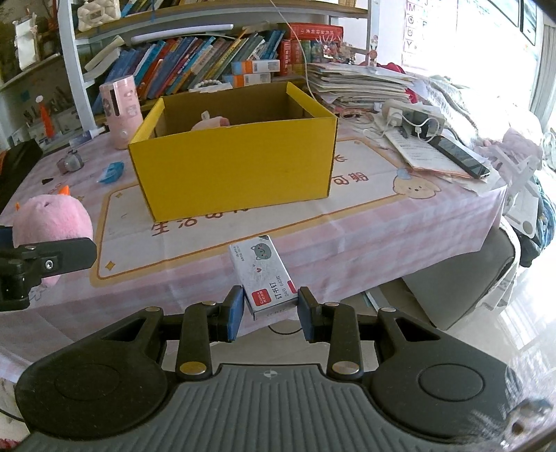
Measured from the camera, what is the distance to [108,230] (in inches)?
12.55

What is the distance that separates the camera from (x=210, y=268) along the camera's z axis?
274 millimetres

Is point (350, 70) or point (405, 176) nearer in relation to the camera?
point (405, 176)

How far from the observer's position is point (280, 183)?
322mm

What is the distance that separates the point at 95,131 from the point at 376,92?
31.57 inches

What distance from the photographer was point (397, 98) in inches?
23.55

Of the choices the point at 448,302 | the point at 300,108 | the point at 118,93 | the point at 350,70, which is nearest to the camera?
the point at 300,108

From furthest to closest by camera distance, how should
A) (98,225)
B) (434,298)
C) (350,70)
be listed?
(434,298) > (350,70) > (98,225)

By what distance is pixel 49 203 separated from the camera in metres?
0.111

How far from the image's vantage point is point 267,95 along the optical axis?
1.412 ft

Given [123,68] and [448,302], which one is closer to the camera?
[123,68]

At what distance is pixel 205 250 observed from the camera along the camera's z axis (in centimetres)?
29.3

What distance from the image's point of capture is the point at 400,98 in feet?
1.969

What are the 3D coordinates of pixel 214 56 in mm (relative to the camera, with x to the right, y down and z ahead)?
(-170, -546, 665)

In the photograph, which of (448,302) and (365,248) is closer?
(365,248)

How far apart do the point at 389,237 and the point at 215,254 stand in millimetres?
238

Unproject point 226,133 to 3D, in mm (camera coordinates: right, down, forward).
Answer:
(-45, -104, 261)

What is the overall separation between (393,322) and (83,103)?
0.839 metres

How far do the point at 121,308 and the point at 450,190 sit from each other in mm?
538

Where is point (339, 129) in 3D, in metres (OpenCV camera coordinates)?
(0.159, -0.228, 0.538)

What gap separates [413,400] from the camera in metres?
0.041

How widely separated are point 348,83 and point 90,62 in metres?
0.747

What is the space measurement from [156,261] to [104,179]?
9.54 inches
